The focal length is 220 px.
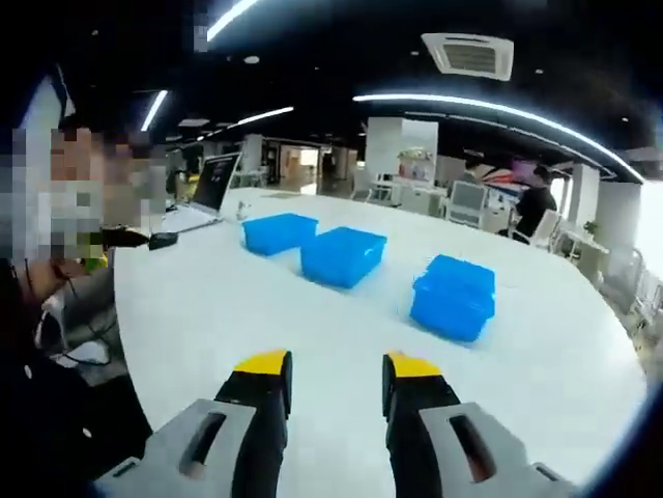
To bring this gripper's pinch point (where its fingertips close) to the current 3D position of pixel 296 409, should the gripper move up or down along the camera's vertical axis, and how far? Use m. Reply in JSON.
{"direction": "down", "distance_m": 0.093}

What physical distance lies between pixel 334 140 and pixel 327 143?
138 millimetres

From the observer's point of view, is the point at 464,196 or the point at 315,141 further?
the point at 315,141

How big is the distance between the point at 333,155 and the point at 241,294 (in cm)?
417.7

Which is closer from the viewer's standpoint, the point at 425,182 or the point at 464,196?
the point at 464,196

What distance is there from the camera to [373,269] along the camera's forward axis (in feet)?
1.45

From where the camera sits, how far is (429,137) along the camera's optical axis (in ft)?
10.95

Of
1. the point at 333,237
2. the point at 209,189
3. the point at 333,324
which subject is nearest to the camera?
the point at 333,324

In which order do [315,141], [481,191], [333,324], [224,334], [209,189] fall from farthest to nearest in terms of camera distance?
[315,141] → [481,191] → [209,189] → [333,324] → [224,334]

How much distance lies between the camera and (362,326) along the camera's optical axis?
280mm

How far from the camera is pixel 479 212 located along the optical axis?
82.09 inches

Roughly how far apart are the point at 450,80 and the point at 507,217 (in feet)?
6.70

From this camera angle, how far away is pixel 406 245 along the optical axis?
1.942 feet

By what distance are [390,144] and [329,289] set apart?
4.04m

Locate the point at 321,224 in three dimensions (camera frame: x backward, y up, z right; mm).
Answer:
(-727, 91, -45)

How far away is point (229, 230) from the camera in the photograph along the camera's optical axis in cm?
60.9

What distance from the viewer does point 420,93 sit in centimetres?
265.9

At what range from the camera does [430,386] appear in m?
0.07

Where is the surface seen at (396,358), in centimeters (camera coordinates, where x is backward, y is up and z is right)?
(-9.6, -5.2, 3.0)

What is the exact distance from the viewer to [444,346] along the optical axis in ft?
0.80

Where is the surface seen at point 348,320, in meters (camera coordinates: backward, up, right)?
(-0.290, -0.093, 0.018)

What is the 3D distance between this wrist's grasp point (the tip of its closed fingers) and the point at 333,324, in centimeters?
15.9

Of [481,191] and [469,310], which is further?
[481,191]

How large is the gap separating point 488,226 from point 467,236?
6.881 ft

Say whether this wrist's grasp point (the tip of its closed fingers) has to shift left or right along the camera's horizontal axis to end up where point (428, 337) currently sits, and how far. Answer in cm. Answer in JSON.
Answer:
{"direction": "right", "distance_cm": 11.3}

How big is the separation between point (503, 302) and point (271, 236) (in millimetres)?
504

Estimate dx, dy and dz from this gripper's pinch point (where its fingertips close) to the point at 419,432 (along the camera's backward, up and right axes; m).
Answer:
(0.081, 0.000, 0.014)
